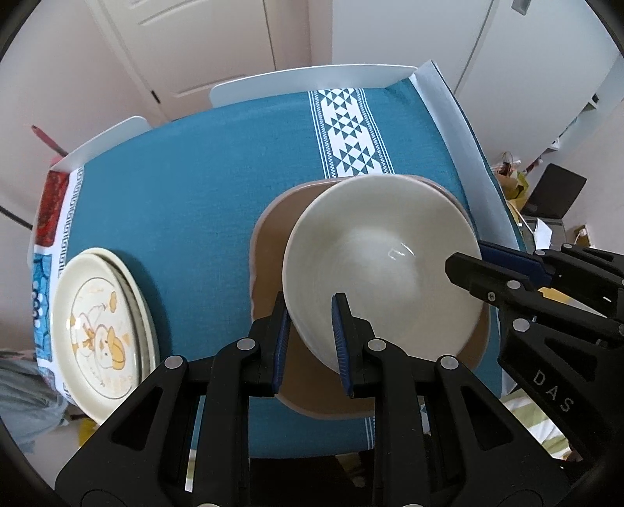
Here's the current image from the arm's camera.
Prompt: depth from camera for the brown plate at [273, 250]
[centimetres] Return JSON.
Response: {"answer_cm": 14.8}

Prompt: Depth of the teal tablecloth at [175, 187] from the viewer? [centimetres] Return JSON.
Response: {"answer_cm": 21.3}

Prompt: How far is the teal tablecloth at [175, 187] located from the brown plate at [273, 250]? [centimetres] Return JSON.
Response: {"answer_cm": 14.6}

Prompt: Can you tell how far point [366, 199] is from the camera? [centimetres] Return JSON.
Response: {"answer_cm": 13.3}

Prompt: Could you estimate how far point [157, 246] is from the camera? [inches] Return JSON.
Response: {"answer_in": 7.6}

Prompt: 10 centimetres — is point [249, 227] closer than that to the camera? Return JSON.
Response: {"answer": false}

